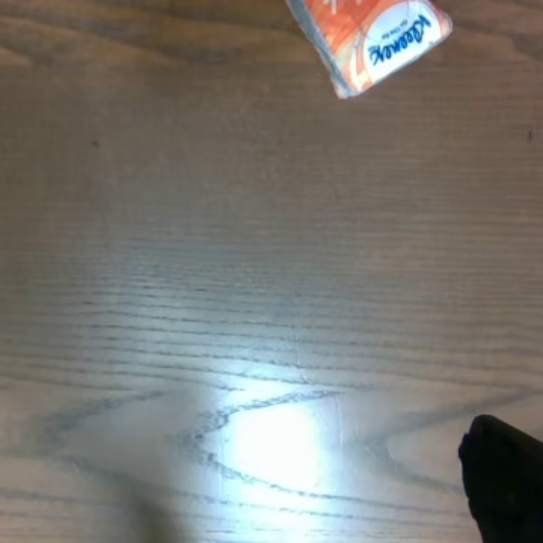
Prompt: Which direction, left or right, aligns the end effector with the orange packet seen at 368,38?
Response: Right

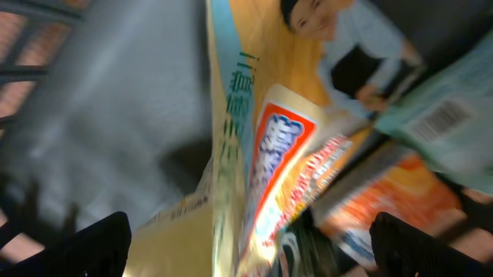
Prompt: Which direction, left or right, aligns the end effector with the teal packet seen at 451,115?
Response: Right

